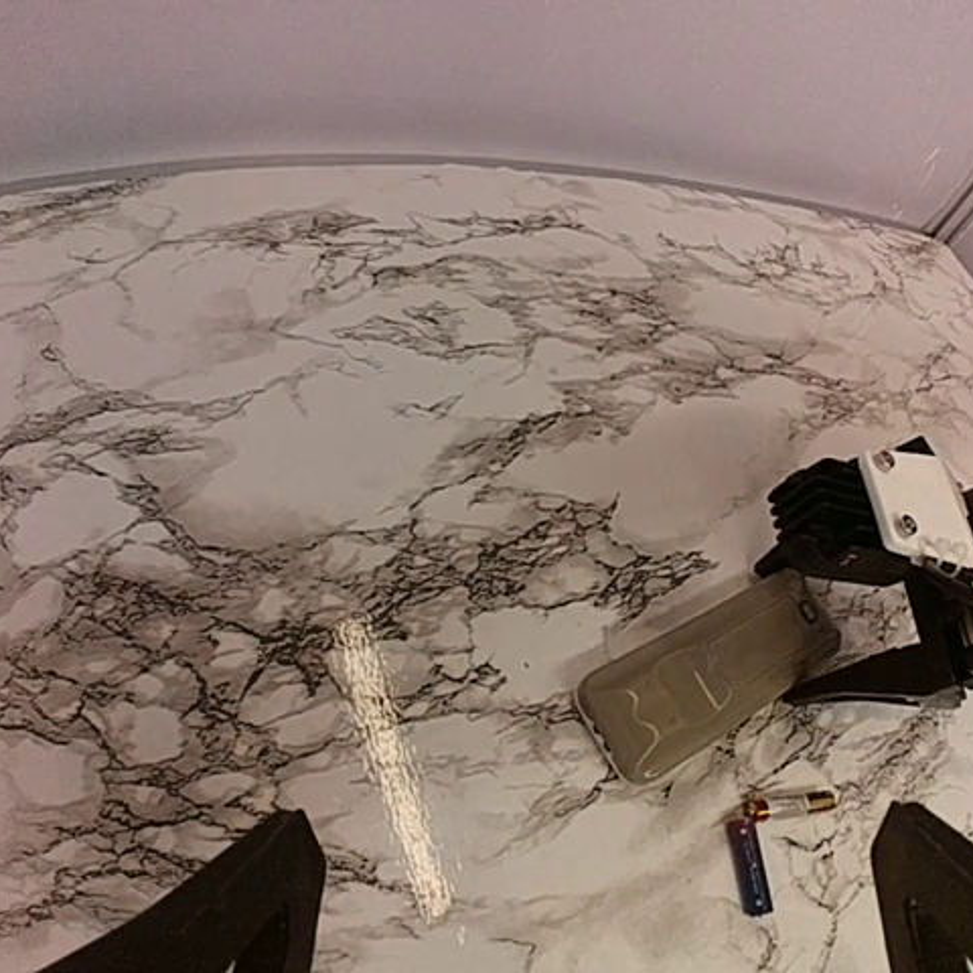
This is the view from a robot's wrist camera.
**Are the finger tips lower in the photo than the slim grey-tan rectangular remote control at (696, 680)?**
Yes.

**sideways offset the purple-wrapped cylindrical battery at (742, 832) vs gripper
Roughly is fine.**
6 cm to the right.

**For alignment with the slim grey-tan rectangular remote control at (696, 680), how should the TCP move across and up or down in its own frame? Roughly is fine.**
4 cm to the right, 9 cm down.

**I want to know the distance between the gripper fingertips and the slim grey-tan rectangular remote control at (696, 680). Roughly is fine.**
About 19 cm.

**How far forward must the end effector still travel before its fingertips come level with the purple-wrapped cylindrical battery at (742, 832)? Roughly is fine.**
About 11 cm.

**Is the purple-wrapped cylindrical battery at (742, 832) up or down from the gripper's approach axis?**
Down.

